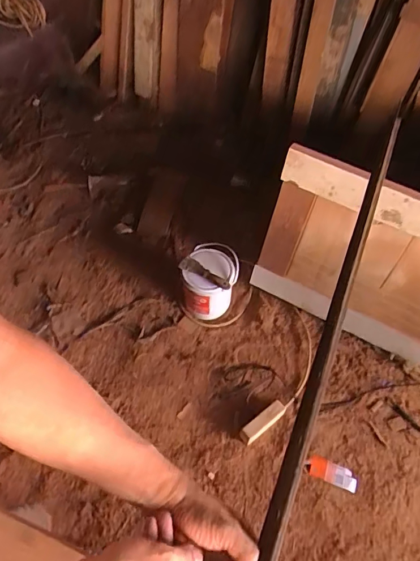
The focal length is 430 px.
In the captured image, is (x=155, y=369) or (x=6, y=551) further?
(x=155, y=369)

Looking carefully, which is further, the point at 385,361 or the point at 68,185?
the point at 68,185

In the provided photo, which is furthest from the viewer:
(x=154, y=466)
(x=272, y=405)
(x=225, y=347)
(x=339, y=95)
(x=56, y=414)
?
(x=339, y=95)

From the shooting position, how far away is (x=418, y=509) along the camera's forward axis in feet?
4.107

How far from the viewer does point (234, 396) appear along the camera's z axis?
1391 millimetres

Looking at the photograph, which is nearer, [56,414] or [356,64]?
[56,414]

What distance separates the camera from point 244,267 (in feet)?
5.605

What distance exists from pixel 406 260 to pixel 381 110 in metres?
1.261

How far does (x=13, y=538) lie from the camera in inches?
17.91

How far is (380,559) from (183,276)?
1007 millimetres

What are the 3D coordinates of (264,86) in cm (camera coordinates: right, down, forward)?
(25.0, -89.6, 201.0)

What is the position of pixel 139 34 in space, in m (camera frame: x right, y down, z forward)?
(-0.362, -1.259, 2.232)

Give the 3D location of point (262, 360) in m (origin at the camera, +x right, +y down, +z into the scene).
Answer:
(0.176, 0.265, 1.448)

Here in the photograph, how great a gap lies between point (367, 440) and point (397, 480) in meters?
0.132

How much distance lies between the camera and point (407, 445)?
1.323 m

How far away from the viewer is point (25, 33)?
6.031 ft

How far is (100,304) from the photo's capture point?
1.615m

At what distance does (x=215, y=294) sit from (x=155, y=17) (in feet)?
4.960

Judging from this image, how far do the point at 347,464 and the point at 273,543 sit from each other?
99.2 cm

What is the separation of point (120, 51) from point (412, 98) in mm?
1401

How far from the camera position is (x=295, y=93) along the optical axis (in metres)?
2.140

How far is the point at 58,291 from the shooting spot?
169.6 centimetres

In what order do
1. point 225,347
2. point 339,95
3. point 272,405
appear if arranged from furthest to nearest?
point 339,95
point 225,347
point 272,405
